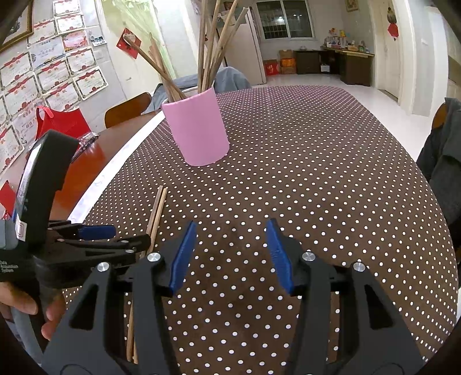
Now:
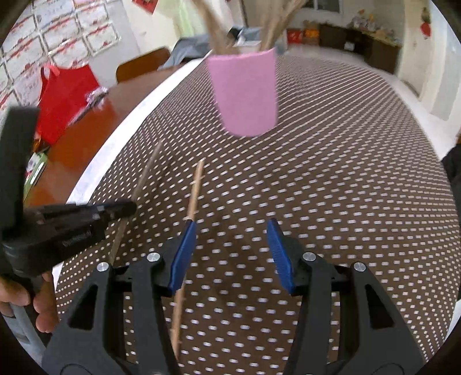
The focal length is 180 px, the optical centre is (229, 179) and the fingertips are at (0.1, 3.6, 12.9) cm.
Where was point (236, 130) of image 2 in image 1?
[193, 161]
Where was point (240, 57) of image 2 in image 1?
[184, 100]
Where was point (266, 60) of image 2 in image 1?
[206, 99]
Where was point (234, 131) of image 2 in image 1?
[190, 163]
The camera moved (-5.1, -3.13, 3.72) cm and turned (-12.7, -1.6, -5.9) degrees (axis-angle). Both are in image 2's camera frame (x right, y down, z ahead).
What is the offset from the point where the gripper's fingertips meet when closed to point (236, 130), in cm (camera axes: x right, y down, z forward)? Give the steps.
Match in image 1: (193, 161)
Lens distortion: small
With the camera's turn undone = (193, 161) rotated by (12.7, 1.6, 5.9) degrees = (201, 116)
Shift in x = 201 - 236 = -35 px
Pixels from centre = 201 - 229 = -28 px
Depth = (focal length * move right - pixels from centre * move ahead) / shift = (180 * (-5.1) - (-28) * 3.72) / (-35) = (-918 - (-104.16)) / (-35) = -813.84 / (-35) = 23.3 cm
Right of the camera ~ 1.0 cm
Down from the camera ~ -6.5 cm
Offset = (right, down, depth) - fingertips = (1.0, -6.5, 23.3) - (0.1, 3.6, 12.9) = (0.9, -10.1, 10.4) cm
Between the fingers? no
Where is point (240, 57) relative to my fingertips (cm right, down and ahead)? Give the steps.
Match in image 1: (184, 100)
Lens distortion: too large to triangulate
Depth ~ 14.4 cm
Right of the camera ~ 1.1 cm
Down from the camera ~ -11.7 cm
Offset = (right, down, depth) - fingertips = (1.1, -11.7, 14.4) - (0.1, 3.6, 12.9) = (1.0, -15.3, 1.5) cm
Between the fingers? no
